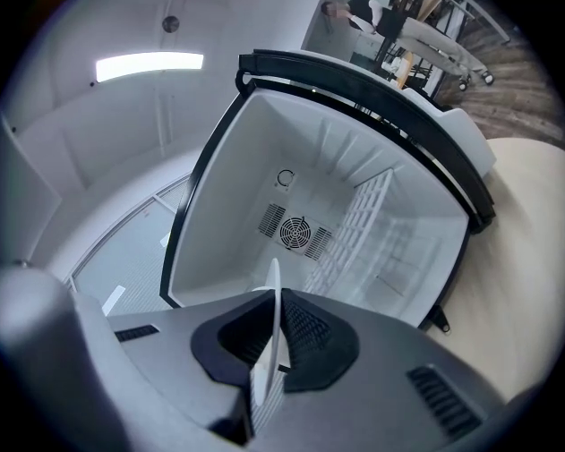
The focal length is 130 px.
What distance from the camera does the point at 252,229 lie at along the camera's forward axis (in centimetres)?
37.8

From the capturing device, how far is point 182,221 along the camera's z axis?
0.172m

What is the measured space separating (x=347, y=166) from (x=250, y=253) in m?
0.331

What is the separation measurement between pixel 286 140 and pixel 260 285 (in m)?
0.371

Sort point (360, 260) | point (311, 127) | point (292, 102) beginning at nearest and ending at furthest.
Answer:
point (292, 102) < point (311, 127) < point (360, 260)

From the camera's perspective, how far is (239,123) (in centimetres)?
16.2

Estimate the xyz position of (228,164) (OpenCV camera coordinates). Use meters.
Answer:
(-0.083, -0.095, 0.189)

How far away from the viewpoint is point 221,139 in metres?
0.160

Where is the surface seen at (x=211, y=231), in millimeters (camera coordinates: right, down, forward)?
(-131, 10, 234)

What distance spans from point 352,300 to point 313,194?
1.059ft

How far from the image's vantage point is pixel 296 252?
367 millimetres

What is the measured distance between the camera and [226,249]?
0.327 m

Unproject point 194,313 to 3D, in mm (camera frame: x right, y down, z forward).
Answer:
(-45, 45, 55)

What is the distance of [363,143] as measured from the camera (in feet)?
0.523

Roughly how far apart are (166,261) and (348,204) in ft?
1.307

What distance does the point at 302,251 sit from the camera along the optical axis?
364mm

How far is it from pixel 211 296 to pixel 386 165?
0.395 meters

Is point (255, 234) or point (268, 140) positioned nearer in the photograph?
point (268, 140)

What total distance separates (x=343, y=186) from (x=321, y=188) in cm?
6.0

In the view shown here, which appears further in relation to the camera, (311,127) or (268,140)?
(268,140)

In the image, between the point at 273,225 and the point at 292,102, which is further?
the point at 273,225

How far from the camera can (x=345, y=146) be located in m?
0.186

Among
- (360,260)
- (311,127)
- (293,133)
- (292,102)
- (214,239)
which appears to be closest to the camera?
(292,102)
